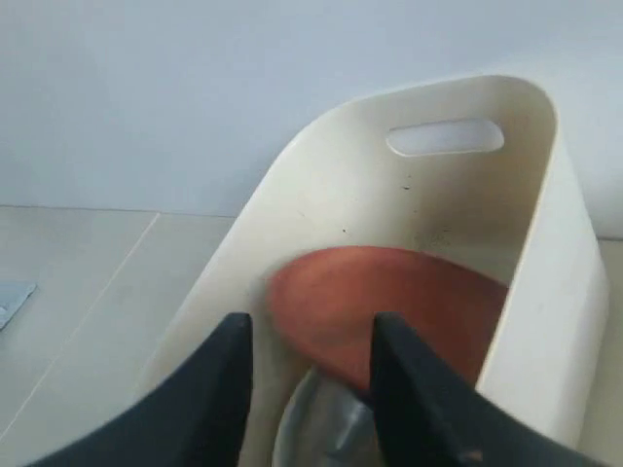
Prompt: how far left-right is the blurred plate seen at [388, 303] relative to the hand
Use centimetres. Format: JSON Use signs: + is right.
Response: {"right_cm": 4.7}

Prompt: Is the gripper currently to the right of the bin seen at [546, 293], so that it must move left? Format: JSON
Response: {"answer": false}

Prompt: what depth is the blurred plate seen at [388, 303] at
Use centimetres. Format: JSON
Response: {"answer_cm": 27.0}

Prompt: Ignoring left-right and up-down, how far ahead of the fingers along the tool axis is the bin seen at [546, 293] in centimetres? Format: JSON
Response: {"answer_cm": 6.6}

